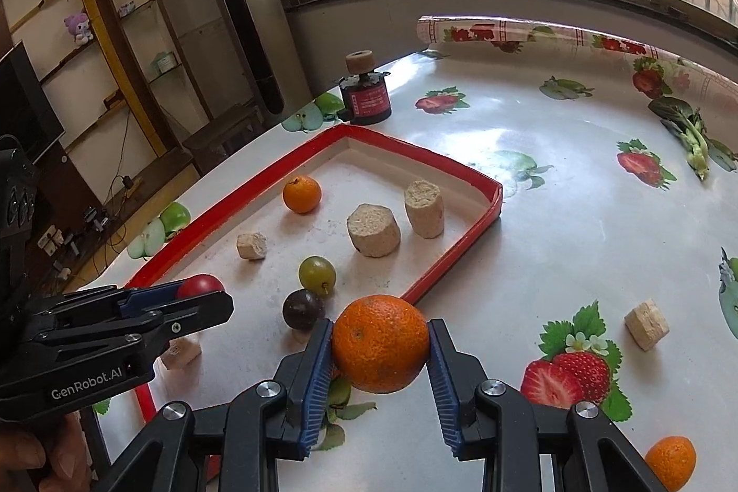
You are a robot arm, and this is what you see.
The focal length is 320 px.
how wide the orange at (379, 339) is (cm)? 3.3 cm, roughly.
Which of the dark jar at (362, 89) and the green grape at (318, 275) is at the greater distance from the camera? Looks like the dark jar.
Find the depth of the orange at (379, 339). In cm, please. That's 10.1 cm.
